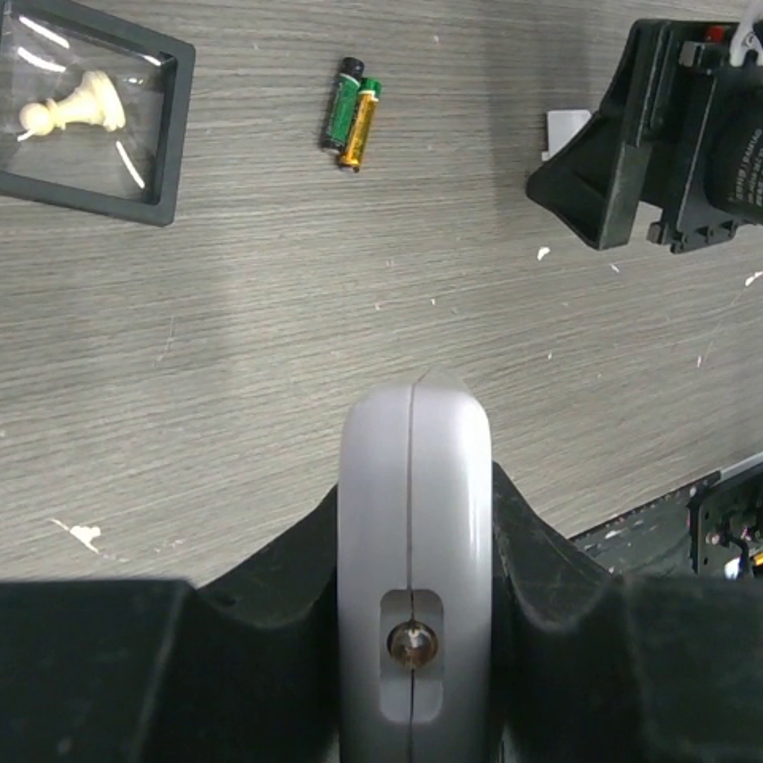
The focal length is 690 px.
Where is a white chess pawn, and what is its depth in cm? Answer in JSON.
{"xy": [73, 108], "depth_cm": 24.2}
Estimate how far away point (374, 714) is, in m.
0.068
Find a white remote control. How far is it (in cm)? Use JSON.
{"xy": [414, 461], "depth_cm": 7.2}
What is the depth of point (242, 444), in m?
0.317
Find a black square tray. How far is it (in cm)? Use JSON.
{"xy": [80, 174], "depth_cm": 25.6}
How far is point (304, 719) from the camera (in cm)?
6.1
